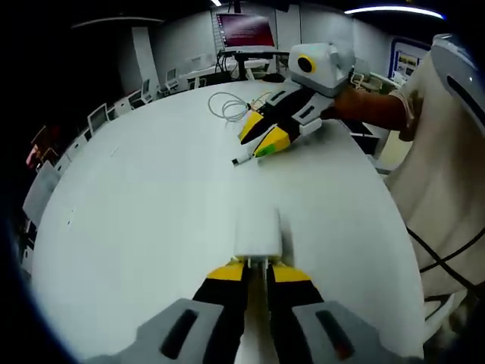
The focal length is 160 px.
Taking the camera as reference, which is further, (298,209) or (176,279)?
(298,209)

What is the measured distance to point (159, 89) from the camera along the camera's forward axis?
9.687 feet

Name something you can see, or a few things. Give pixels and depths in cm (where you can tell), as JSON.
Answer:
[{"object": "white desk", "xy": [151, 204], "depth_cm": 18.2}, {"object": "white charger adapter", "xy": [259, 234], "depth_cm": 10.6}, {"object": "white Type-C cable", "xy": [244, 160]}]

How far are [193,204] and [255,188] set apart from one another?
7.6 centimetres

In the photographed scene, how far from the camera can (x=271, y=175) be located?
0.643 ft

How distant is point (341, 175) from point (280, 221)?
0.11m

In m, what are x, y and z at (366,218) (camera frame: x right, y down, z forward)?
(0.125, 0.035, 0.142)

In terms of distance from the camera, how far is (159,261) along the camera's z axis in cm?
13.2

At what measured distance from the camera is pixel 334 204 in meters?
0.16

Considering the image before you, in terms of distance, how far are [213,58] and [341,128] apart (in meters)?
2.51

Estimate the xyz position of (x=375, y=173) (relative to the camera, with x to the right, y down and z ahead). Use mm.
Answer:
(176, -20, 183)

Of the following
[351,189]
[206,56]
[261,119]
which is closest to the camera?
[351,189]

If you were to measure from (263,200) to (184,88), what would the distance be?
4.38 m

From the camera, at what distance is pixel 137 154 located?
0.914 ft

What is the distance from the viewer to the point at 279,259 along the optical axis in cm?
10.2

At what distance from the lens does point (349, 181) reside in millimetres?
178

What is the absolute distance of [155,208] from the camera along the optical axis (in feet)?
0.58

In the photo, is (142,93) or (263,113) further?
(142,93)
